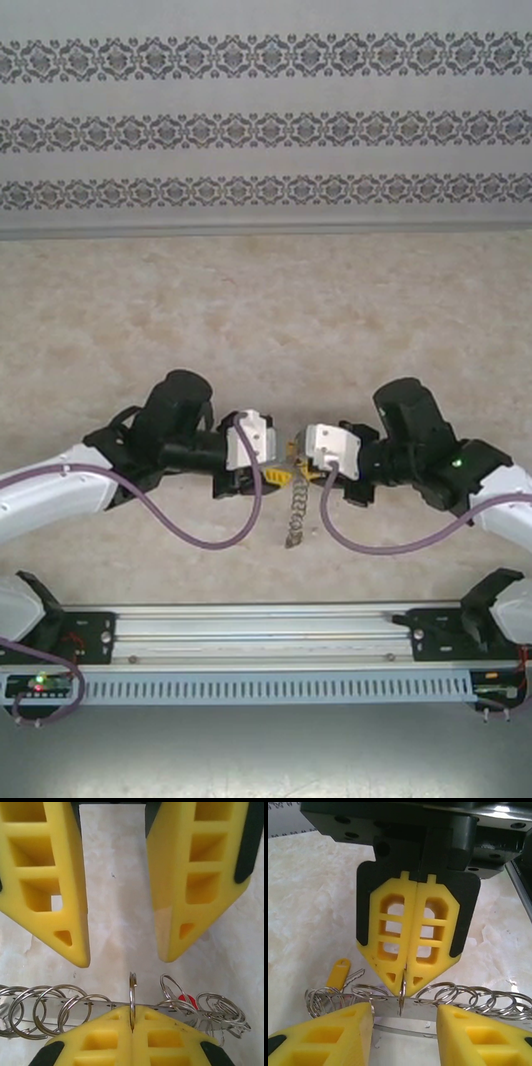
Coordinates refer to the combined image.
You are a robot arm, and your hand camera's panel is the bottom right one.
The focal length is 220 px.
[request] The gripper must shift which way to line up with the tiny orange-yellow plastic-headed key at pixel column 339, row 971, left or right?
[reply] Left
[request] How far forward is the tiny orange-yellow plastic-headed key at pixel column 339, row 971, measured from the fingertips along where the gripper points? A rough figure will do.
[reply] About 16cm
